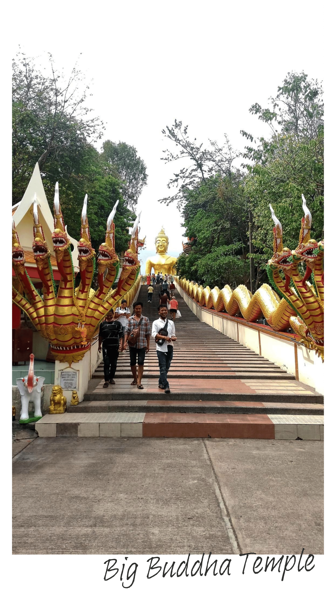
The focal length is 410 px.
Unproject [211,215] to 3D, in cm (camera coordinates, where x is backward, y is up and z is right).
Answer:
(-2172, 438, 231)

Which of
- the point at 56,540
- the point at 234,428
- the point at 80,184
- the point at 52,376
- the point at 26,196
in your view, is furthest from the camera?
the point at 80,184

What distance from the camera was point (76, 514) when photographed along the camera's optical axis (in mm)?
3207

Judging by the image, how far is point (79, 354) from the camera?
6.65m

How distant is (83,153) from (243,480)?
17.6 m

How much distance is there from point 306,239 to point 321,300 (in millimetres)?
1060

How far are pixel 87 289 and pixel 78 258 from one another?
1.76 ft

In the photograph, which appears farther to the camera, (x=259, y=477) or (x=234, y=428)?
(x=234, y=428)

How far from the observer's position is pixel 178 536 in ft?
9.59

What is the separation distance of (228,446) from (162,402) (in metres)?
1.59

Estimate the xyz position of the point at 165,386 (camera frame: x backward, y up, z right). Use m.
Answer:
(-6.81, -1.46, -0.04)

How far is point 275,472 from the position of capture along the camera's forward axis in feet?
14.1

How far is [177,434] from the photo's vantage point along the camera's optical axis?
5629 mm

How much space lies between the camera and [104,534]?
2904 mm

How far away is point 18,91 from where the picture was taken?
16.9 meters

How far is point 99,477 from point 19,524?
3.61 feet

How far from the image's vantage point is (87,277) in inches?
271

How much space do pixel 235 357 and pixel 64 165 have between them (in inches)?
502

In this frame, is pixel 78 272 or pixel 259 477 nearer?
pixel 259 477

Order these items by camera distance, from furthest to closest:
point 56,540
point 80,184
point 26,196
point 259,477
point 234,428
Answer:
point 80,184
point 26,196
point 234,428
point 259,477
point 56,540

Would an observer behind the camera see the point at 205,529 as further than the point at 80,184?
No

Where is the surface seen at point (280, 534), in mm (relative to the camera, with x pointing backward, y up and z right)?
(-2953, -1695, 807)

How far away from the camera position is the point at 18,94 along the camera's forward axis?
16891 millimetres
